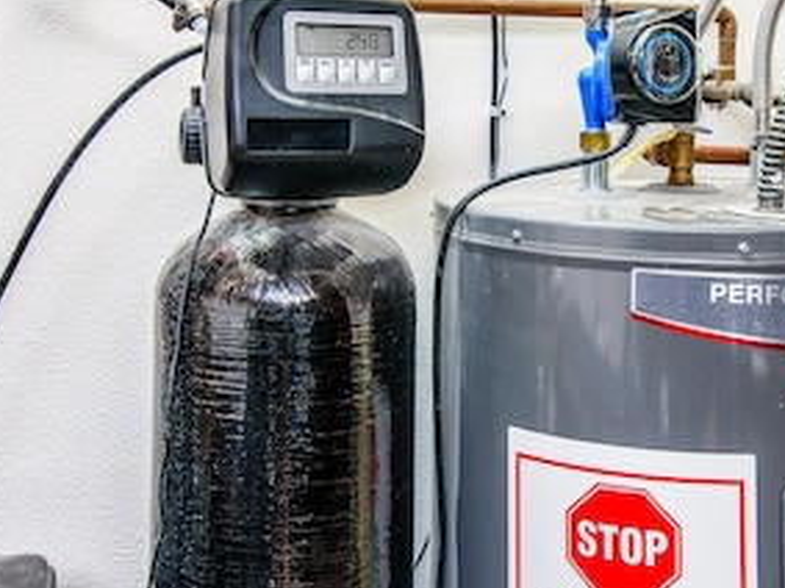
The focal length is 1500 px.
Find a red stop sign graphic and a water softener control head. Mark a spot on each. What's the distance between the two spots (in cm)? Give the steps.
Red stop sign graphic: at (622, 545), depth: about 140.0 cm
Water softener control head: at (309, 95), depth: about 147.6 cm
Difference across the image: about 52.8 cm
Depth difference = 147.6 - 140.0 = 7.6 cm
Total distance = sqrt(difference across the image^2 + depth difference^2) = sqrt(52.8^2 + 7.6^2) = 53.3 cm
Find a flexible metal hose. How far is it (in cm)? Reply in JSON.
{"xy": [772, 20], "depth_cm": 172.4}
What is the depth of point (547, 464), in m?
1.45
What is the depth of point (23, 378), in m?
1.79
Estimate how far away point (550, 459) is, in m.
1.44
